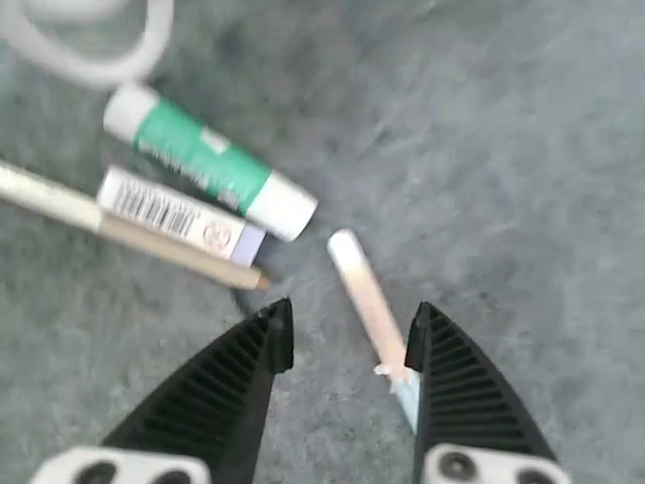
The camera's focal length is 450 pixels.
direct distance the pale pen near (364, 298)–the glue stick near (203, 162) = 9 centimetres
point (299, 457) to point (614, 28) straight line = 24 centimetres
nearest pick (the glue stick near (203, 162), the pale pen near (364, 298)) = the glue stick
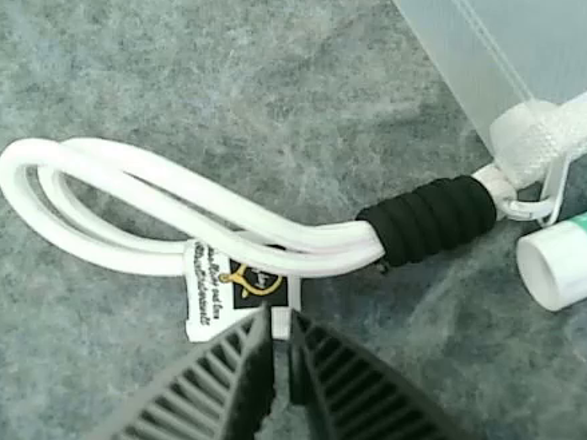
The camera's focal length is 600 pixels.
direct distance the black wrap near (432, 218)–point (107, 257) = 9 centimetres
point (80, 48) to point (539, 245) straight line = 15 centimetres
nearest pick (point (80, 48), point (539, 245)) = point (539, 245)
